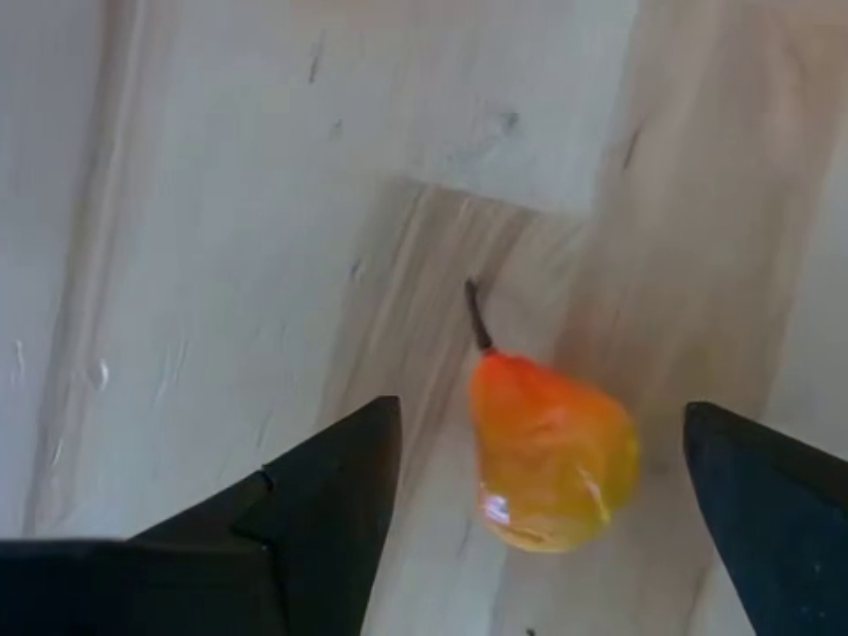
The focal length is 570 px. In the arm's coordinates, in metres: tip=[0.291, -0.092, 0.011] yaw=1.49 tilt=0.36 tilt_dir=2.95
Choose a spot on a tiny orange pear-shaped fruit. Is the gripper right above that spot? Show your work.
Tiny orange pear-shaped fruit: at (552, 449)
Going straight down, the gripper lands at: (545, 423)
Offset right in the picture ≈ -0.002 m
Offset up in the picture ≈ -0.001 m
Picture right, in the arm's axes = (cos(yaw), sin(yaw)) = (cos(1.49), sin(1.49)) = (0.081, 0.997)
Picture up, in the arm's axes = (-sin(yaw), cos(yaw)) = (-0.997, 0.081)
Move = offset right × picture right + offset up × picture up = -0.002 × (0.081, 0.997) + (-0.001) × (-0.997, 0.081) = (0.001, -0.002) m
Goal = tip + move = (0.291, -0.092) + (0.001, -0.002) = (0.292, -0.094) m
Length of the move = √(0.001² + (-0.002)²) = 0.002 m
Lined up (within 0.02 m)? 0.002 < 0.02, so yes
